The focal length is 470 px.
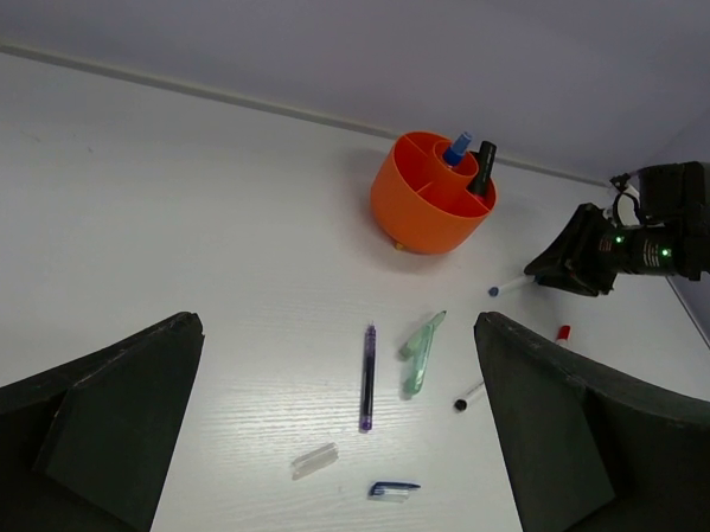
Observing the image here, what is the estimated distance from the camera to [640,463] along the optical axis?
0.213 feet

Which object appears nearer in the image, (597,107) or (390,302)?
(390,302)

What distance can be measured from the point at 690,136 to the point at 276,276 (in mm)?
845

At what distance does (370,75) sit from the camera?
0.69m

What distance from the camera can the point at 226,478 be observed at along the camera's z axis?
1.218ft

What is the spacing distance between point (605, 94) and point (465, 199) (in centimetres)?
41.5

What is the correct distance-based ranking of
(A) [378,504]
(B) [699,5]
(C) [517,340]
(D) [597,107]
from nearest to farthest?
(C) [517,340] < (A) [378,504] < (B) [699,5] < (D) [597,107]

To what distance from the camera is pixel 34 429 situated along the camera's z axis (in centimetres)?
7.4

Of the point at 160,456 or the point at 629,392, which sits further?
the point at 160,456

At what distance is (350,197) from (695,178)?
38.6 cm

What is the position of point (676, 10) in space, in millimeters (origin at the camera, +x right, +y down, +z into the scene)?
(466, -371, 668)

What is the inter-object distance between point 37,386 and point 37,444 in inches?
0.62

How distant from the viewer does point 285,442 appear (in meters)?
0.41

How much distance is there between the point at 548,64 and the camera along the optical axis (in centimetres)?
71.9

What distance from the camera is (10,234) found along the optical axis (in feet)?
1.37

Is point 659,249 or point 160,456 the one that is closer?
point 160,456

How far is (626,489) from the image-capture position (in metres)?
0.07

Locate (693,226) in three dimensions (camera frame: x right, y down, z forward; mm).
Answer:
(342, -40, 463)

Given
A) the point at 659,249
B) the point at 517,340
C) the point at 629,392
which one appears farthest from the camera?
the point at 659,249

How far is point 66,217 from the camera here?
1.475 feet

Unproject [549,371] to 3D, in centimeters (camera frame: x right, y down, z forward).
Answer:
(4.0, 2.2, 9.6)

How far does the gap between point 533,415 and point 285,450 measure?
33.9 centimetres

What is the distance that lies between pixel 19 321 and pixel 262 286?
21.3 cm
